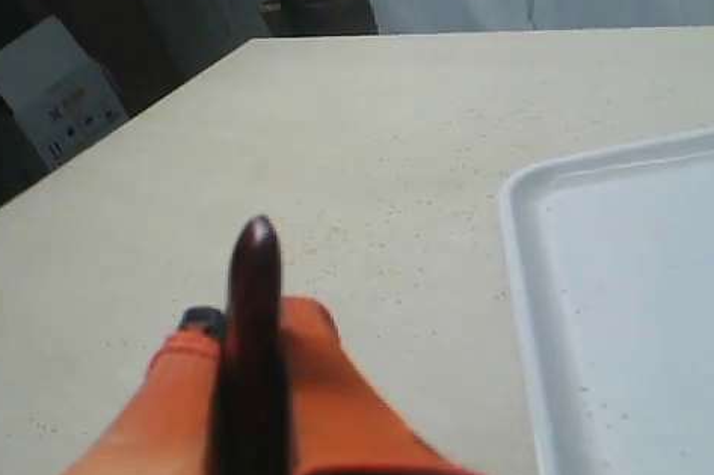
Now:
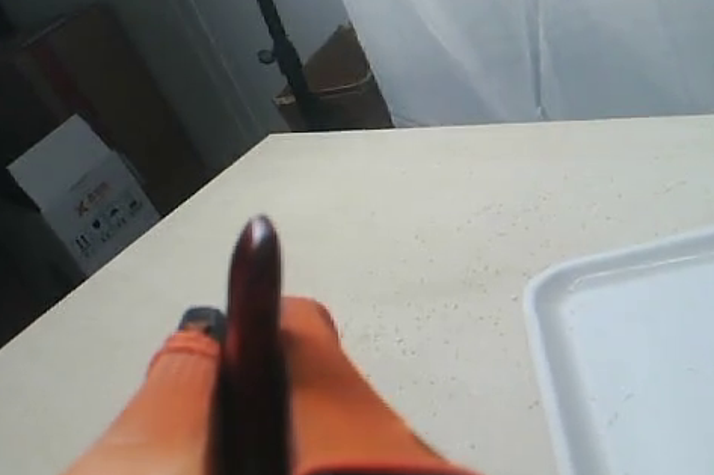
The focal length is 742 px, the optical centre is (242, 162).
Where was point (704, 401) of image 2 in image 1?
[677, 295]
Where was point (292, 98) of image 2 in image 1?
[277, 5]
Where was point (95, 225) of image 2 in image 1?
[70, 132]
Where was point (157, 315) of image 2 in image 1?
[124, 208]
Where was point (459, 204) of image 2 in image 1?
[441, 107]
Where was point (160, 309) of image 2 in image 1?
[128, 202]
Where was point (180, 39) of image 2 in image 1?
out of view
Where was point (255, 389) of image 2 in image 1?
on the gripper
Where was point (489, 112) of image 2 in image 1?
[479, 26]
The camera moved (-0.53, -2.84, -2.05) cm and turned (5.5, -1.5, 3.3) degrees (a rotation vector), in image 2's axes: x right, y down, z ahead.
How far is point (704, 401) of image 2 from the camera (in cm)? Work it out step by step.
Same point in image 1: (677, 295)
Lens distortion: small
Corrected for the turn = (677, 295) rotated by (-5.5, 1.5, -3.3) degrees = (722, 346)
Parallax in y = 346 - 401 = -55 px
Pixels from centre = 346 - 162 = 184 px
Depth = (focal length * move down - pixels from centre * move ahead) / parallax = (742 * (-2.84) - 184 * (-2.05)) / (-55) = (-2107.28 - (-377.2)) / (-55) = -1730.08 / (-55) = 31.5 cm
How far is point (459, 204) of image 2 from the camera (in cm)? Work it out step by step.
Same point in image 1: (441, 107)
Lens distortion: small
Corrected for the turn = (441, 107) rotated by (-5.5, 1.5, -3.3) degrees = (460, 166)
Parallax in y = 166 - 204 = -38 px
Pixels from centre = 166 - 162 = 4 px
Depth = (focal length * move down - pixels from centre * move ahead) / parallax = (742 * (-2.84) - 4 * (-2.05)) / (-38) = (-2107.28 - (-8.2)) / (-38) = -2099.08 / (-38) = 55.2 cm
